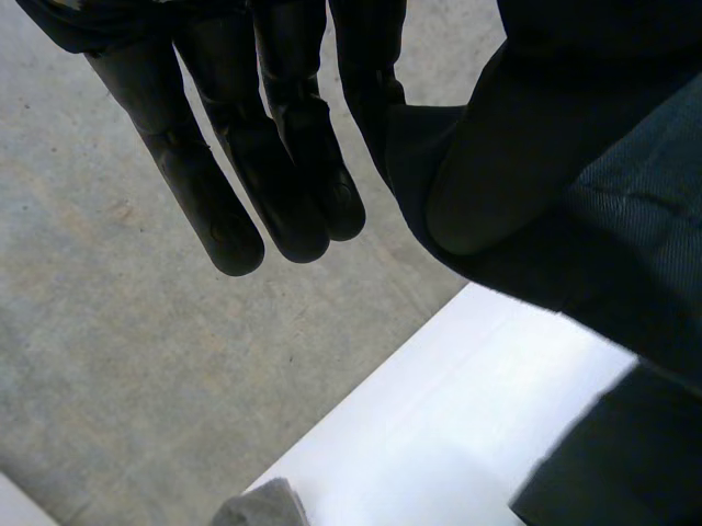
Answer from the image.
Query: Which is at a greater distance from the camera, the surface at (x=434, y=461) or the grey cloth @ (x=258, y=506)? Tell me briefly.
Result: The grey cloth @ (x=258, y=506), I'd say.
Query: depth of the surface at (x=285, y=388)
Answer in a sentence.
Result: I'd say 635 millimetres.
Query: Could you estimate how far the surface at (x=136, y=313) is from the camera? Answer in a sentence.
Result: That's 583 millimetres.
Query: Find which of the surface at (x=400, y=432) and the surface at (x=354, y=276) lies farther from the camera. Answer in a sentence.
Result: The surface at (x=354, y=276) is deeper.
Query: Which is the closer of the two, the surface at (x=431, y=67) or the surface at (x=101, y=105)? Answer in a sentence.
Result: The surface at (x=101, y=105) is nearer the lens.
